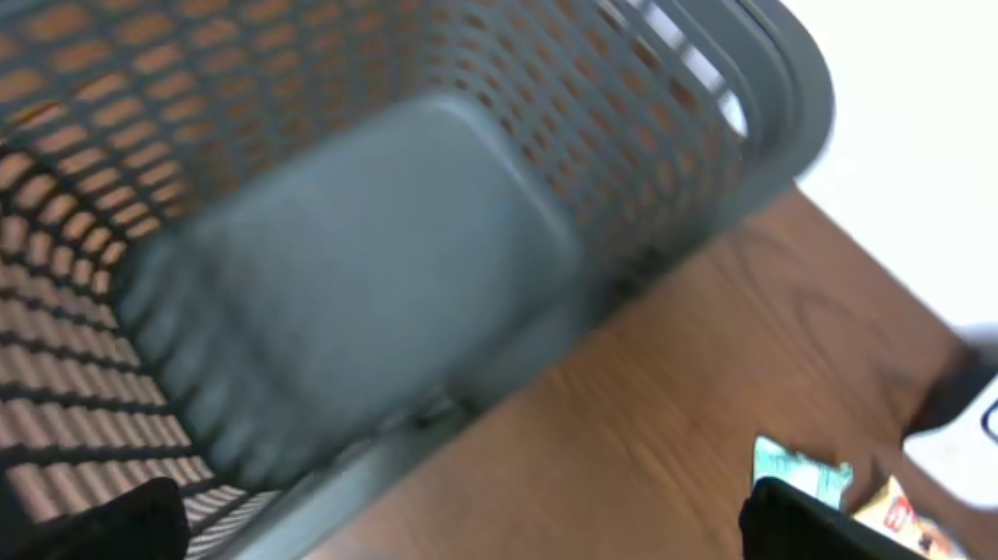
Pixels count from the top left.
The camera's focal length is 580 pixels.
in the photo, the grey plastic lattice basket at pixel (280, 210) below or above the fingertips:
above
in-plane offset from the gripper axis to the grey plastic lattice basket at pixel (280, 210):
left by 15 cm, down by 7 cm
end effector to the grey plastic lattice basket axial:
41 cm
